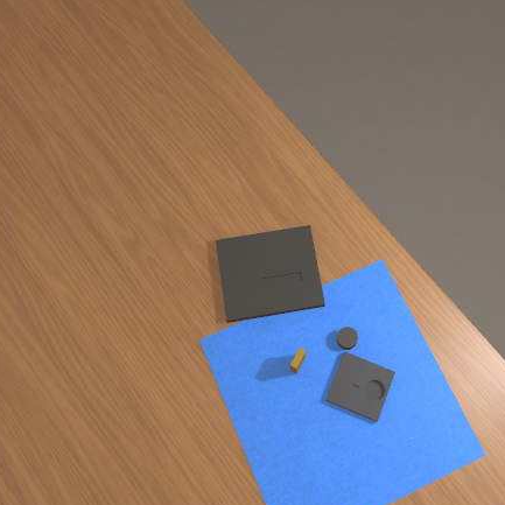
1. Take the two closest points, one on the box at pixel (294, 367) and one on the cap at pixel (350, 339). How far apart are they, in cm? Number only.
6
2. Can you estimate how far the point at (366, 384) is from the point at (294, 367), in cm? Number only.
14
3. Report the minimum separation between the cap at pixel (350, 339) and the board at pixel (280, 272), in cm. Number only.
5
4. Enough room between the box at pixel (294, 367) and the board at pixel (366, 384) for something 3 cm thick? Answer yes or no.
Yes.
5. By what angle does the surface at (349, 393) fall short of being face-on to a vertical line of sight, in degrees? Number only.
1
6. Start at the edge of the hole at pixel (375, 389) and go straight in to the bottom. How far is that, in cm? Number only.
1
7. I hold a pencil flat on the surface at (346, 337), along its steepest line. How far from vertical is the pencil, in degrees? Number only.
90
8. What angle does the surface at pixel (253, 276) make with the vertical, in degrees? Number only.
90
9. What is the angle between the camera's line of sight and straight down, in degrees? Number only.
20
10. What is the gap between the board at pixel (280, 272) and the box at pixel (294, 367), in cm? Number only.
8
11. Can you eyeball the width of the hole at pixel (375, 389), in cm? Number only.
3
